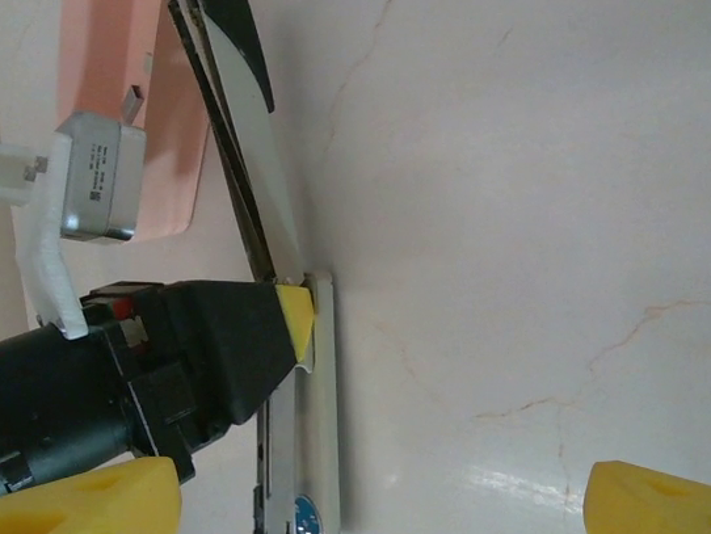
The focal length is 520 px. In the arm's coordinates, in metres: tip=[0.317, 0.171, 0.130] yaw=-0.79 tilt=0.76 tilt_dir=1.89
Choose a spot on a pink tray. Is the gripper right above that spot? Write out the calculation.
Pink tray: pixel (120, 42)
Where the gripper would land: (597, 357)
Offset right in the image ≈ -0.335 m
Offset up in the image ≈ 0.171 m
Image right, in the arm's axes = (cos(yaw), sin(yaw)) = (cos(-0.79), sin(-0.79)) = (0.704, -0.710)
Image up, in the arm's axes = (-sin(yaw), cos(yaw)) = (0.710, 0.704)
Move = offset right × image right + offset up × image up = -0.335 × (0.704, -0.710) + 0.171 × (0.710, 0.704) = (-0.114, 0.358) m
Goal = tip + move = (0.317, 0.171) + (-0.114, 0.358) = (0.203, 0.529) m
Length of the move = √((-0.114)² + 0.358²) = 0.376 m
Lined up (within 0.02 m)? 0.376 ≥ 0.02, so no
